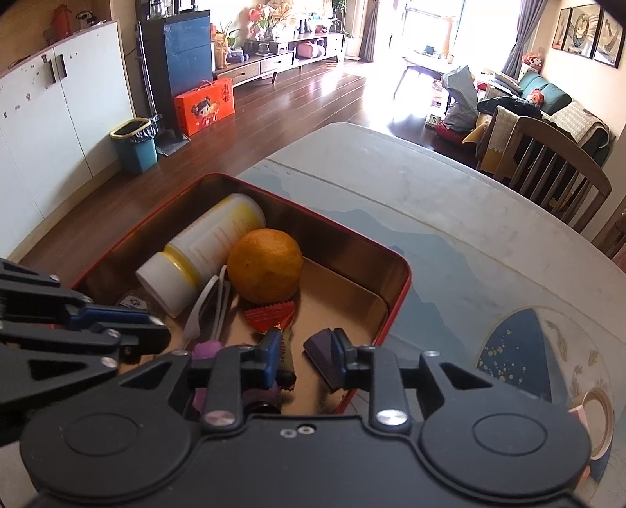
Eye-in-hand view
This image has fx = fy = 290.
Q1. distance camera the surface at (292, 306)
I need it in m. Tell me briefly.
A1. Around 0.19m.

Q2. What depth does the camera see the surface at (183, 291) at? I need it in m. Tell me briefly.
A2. Somewhere near 0.18m.

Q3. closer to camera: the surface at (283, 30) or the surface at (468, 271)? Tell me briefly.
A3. Looks like the surface at (468, 271).

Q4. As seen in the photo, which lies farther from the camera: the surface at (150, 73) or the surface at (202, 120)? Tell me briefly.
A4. It's the surface at (202, 120).

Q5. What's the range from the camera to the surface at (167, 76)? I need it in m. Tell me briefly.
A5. I'd say 1.44m.

